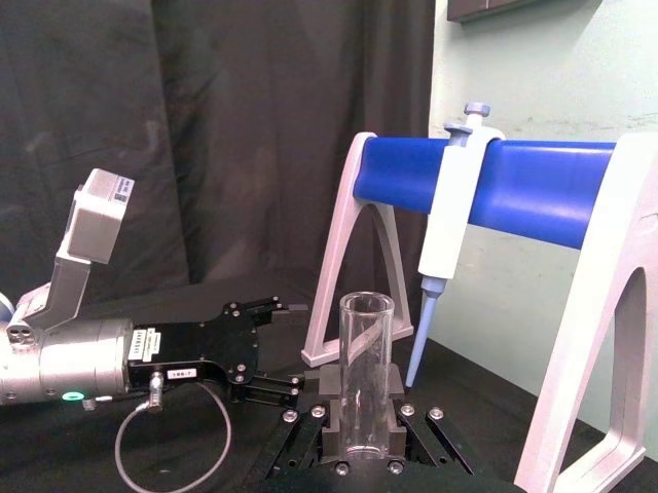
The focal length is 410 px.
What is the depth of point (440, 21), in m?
0.793
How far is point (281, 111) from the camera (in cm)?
74.2
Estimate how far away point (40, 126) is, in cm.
57.4
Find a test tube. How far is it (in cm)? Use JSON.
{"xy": [364, 303], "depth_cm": 14.3}
